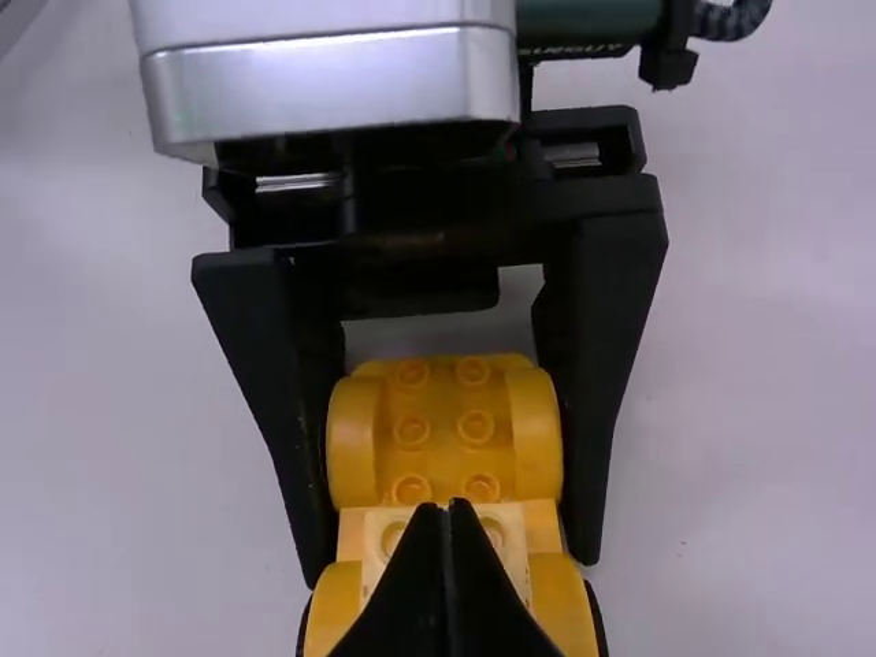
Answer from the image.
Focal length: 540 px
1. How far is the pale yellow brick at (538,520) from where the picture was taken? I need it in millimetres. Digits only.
117
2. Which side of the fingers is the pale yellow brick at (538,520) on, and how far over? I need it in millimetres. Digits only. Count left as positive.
-21
